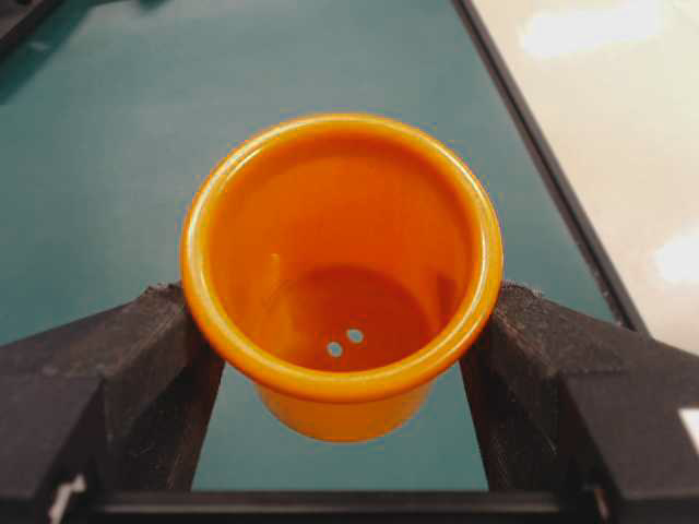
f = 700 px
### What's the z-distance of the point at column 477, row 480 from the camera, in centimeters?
Looks like 28.7 centimeters.

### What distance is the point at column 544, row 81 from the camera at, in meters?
The point at column 544, row 81 sits about 0.397 meters away.

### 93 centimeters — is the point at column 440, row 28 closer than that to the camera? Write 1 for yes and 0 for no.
1

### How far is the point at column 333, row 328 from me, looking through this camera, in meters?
Estimated at 0.158 meters.

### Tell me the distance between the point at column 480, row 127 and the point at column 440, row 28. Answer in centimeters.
Somewhere around 7.6 centimeters.

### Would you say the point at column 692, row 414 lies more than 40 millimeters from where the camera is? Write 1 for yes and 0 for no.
1

